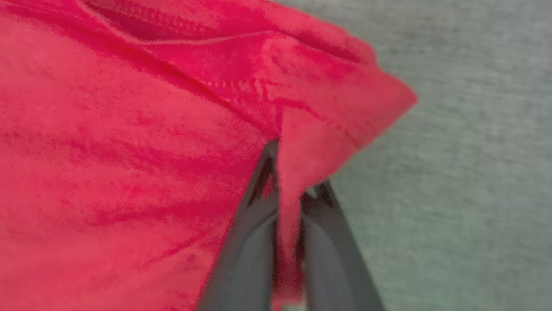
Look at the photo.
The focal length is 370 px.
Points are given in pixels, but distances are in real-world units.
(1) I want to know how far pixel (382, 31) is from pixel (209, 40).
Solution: Between pixel (382, 31) and pixel (209, 40), the distance is 5.3 centimeters.
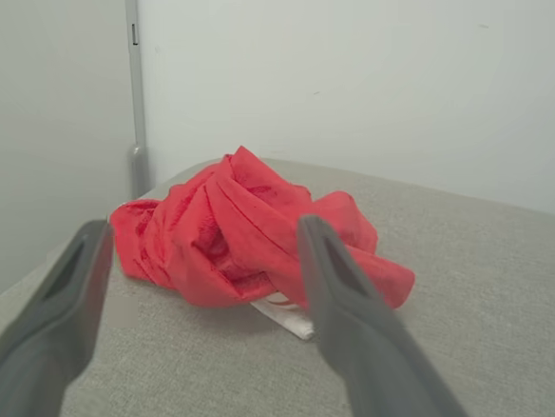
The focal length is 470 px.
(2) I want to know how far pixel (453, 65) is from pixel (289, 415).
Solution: Between pixel (453, 65) and pixel (289, 415), the distance is 55.1 centimeters.
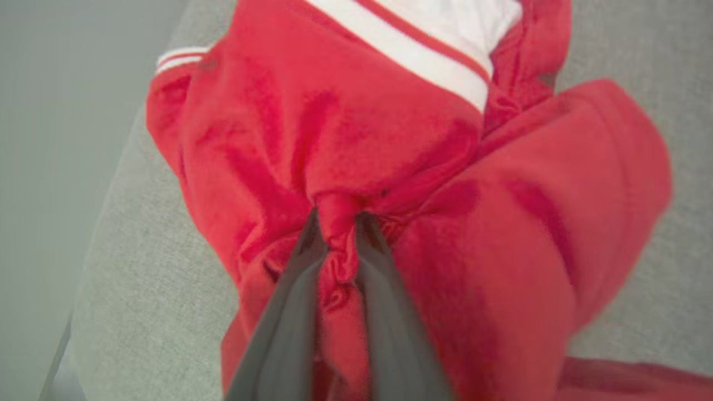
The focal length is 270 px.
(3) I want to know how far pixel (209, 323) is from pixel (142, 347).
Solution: Between pixel (209, 323) and pixel (142, 347), the distance is 5.8 centimeters.
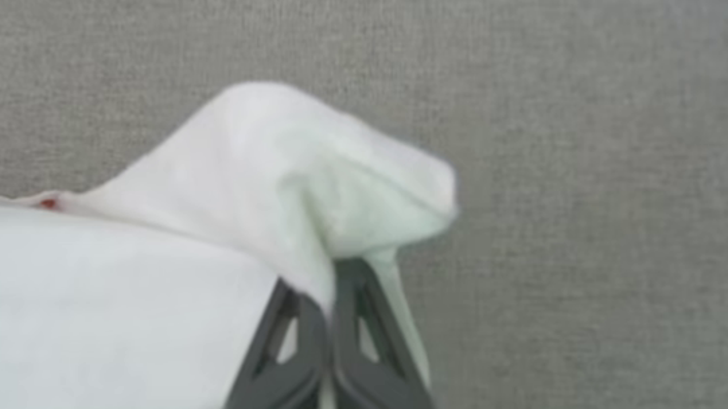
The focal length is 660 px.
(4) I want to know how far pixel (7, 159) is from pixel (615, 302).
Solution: Between pixel (7, 159) and pixel (615, 302), the distance is 18.7 centimeters.
